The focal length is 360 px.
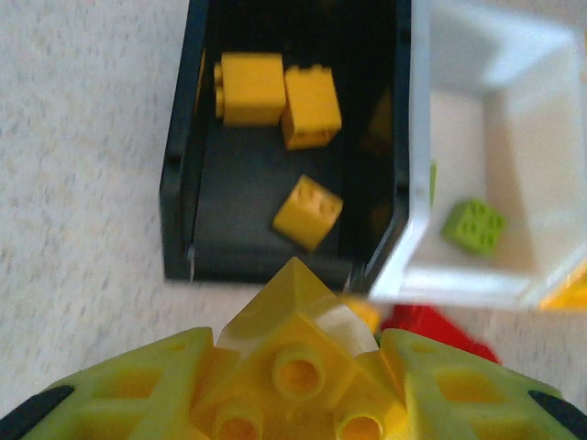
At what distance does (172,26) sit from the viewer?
253 millimetres

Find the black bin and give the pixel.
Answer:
(179, 183)

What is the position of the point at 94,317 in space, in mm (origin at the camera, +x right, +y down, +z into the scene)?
(-120, 59, 213)

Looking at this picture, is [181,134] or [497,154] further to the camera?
[497,154]

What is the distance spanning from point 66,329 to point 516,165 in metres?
0.317

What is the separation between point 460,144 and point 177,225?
0.755ft

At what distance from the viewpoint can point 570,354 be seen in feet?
0.906

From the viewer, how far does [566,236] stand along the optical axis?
214 millimetres

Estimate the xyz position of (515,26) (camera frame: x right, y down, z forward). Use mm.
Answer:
(138, -120, 219)

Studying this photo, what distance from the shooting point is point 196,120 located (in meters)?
0.183

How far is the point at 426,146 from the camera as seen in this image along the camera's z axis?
0.619 feet

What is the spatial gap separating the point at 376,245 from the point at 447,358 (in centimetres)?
12.1

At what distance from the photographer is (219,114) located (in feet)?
0.773

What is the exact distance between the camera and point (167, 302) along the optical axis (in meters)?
0.223

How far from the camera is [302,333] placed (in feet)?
0.229

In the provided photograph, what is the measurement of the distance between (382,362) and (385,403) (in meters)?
0.011

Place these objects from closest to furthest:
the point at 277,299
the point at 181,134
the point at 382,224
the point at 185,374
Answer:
the point at 185,374
the point at 277,299
the point at 181,134
the point at 382,224

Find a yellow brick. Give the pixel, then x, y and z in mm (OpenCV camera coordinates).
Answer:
(293,321), at (0, 20, 69)

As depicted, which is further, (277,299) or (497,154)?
(497,154)
